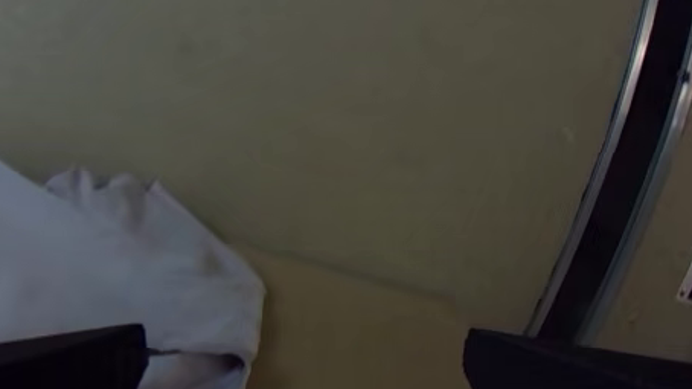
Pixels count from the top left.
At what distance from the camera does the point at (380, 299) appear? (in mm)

537 millimetres

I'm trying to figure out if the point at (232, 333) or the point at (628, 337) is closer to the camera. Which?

the point at (232, 333)

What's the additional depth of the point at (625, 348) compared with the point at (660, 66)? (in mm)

85 millimetres

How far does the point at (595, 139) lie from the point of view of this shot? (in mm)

580 millimetres

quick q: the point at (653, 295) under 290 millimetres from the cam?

no

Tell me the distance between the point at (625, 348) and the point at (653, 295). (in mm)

85 millimetres

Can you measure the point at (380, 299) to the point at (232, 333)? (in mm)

206 millimetres

